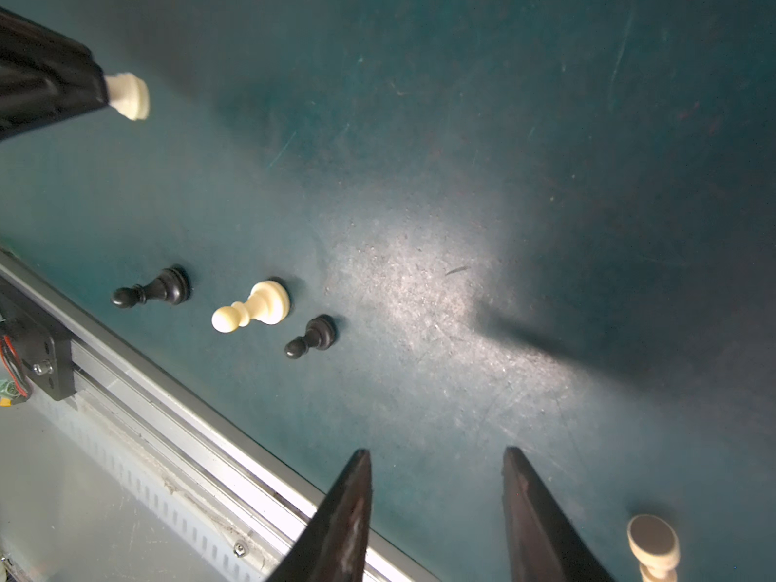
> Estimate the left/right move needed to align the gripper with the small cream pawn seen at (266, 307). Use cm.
left: 8.2
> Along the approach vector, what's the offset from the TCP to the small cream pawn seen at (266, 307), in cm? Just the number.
8.1
